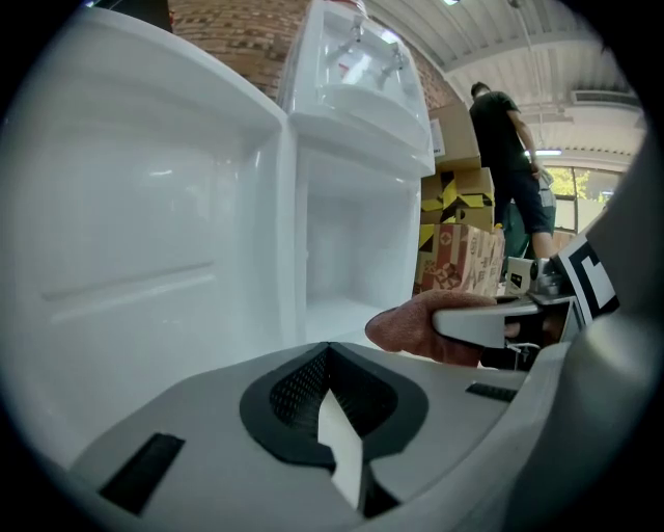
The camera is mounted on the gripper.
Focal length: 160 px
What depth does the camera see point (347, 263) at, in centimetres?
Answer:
44.8 centimetres.
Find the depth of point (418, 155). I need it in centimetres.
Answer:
22.9 centimetres.
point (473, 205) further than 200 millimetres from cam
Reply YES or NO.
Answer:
YES.
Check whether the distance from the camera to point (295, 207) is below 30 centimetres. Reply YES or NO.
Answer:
YES.
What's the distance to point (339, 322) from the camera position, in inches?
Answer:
12.5 inches.
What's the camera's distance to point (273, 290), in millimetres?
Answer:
167 millimetres.
